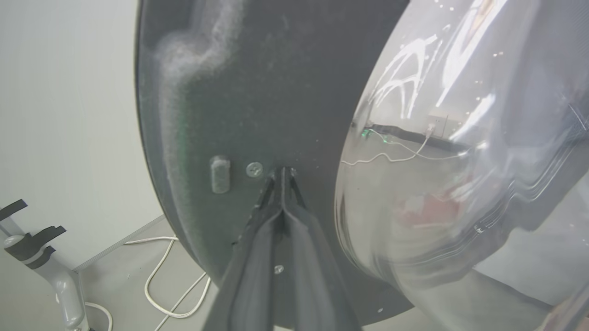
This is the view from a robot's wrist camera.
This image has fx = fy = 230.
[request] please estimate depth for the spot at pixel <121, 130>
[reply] 570 millimeters.
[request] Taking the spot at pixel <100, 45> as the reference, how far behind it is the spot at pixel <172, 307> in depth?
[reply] 84 millimeters.
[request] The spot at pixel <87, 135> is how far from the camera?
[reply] 516 millimeters.
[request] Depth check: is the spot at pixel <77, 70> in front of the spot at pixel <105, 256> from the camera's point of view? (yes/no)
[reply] Yes.
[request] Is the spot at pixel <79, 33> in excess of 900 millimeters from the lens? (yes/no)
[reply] No.
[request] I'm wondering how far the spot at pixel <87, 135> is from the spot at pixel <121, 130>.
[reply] 72 millimeters.
